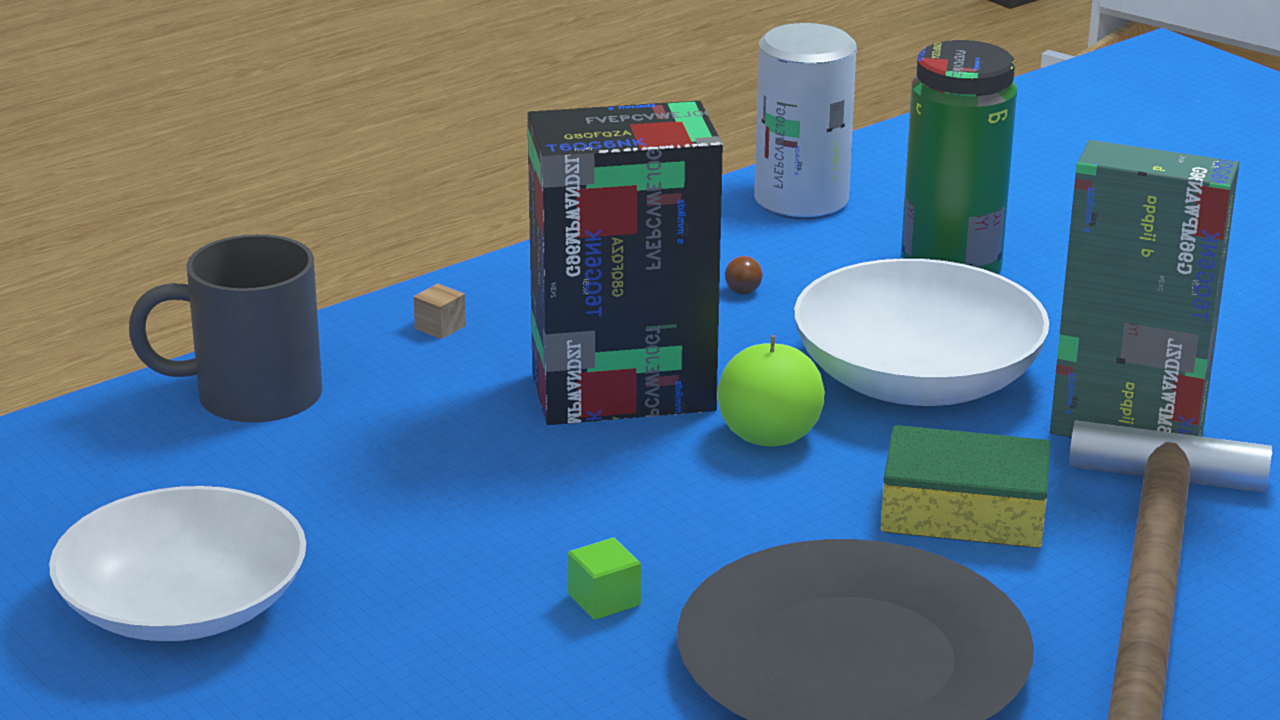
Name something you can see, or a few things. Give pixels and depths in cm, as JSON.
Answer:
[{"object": "can", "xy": [804, 120], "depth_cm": 164.6}, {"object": "hammer", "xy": [1159, 538], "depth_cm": 128.8}]

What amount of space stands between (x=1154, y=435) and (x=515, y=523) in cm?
36.5

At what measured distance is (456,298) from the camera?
1531 millimetres

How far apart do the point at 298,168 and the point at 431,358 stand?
1.795m

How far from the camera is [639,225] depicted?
1385 mm

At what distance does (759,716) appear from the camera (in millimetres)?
1170

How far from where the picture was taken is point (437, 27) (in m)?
3.711

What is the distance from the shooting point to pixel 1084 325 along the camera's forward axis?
54.78 inches

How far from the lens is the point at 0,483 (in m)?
1.379

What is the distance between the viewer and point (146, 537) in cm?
130.8

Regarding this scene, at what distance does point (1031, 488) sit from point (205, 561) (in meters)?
0.444

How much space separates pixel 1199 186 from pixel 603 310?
0.342 m

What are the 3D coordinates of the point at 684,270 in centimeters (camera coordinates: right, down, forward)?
(2.6, -5.2, 140.4)

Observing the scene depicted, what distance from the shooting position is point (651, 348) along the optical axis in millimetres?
1425

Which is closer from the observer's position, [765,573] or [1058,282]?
[765,573]

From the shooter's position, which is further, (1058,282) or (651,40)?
(651,40)

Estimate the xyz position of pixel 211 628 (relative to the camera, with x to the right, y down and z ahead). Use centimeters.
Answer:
(-21.4, 13.4, 121.7)

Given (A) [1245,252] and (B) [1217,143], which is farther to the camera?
(B) [1217,143]
